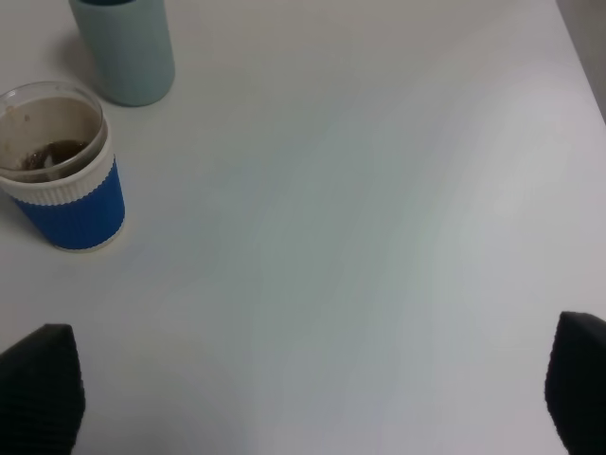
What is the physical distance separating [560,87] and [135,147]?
373mm

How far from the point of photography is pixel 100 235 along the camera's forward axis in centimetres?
37.8

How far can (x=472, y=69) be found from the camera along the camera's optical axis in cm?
52.7

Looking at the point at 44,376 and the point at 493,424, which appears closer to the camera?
the point at 44,376

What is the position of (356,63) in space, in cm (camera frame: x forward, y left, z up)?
(52.5, -5.1, 15.4)

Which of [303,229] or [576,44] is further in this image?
[576,44]

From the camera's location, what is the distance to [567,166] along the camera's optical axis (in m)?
0.457

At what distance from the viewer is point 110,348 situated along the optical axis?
34.8cm

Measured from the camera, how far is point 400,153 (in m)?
0.458

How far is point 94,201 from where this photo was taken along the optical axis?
13.64 inches

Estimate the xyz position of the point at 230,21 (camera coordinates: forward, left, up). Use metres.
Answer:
(0.557, 0.068, 0.203)

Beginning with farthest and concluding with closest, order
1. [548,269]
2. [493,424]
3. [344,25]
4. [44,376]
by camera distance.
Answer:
1. [344,25]
2. [548,269]
3. [493,424]
4. [44,376]

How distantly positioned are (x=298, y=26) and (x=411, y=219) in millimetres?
251

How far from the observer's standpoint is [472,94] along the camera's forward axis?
506 millimetres

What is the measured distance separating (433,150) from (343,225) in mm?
109

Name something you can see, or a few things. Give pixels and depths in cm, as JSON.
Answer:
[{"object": "blue cup", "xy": [62, 181], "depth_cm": 31.5}]

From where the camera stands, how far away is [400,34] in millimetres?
556
